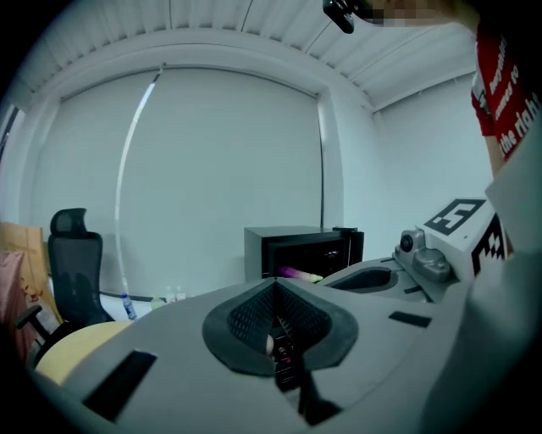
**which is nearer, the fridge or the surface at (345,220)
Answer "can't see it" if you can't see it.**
fridge

